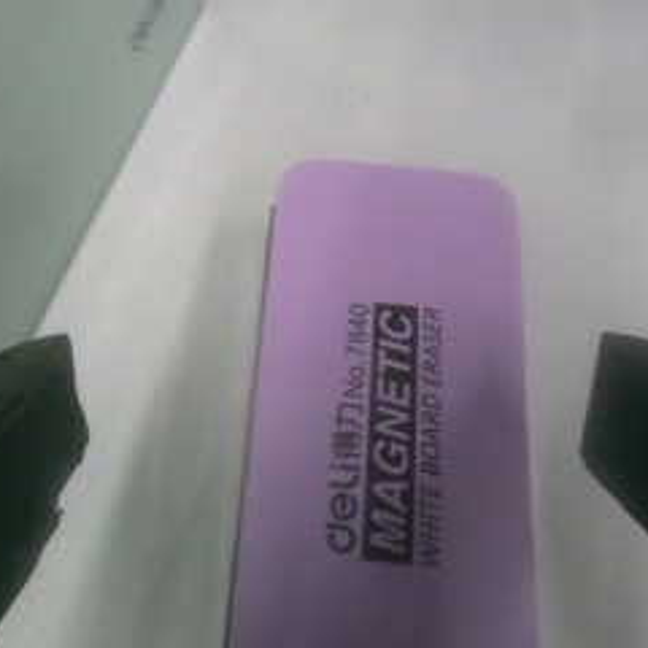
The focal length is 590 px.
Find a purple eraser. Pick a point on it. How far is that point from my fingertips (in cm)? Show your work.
Where the fingertips would meet: at (326, 357), depth: about 11.2 cm
Purple eraser: at (384, 557), depth: about 9.7 cm
Forward = object depth - fingertip depth = 9.7 - 11.2 = -1.5 cm
Right of the fingertips: about 0.8 cm
Down from the fingertips: about 3.3 cm
Straight-line distance = sqrt(forward^2 + right^2 + down^2) = sqrt((-1.5)^2 + 0.8^2 + 3.3^2) = 3.7 cm
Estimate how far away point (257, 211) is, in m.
0.150
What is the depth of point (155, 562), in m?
0.121
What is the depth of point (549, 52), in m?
0.173
